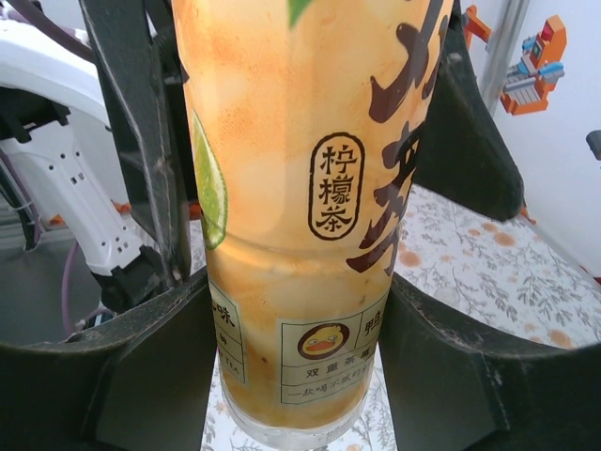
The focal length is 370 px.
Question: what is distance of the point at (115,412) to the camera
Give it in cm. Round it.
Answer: 6

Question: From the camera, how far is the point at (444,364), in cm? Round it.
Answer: 7

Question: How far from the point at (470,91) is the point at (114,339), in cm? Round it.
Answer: 12

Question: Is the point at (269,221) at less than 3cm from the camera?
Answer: No.

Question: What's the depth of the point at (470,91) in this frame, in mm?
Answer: 116

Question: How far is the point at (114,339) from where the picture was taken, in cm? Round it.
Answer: 7

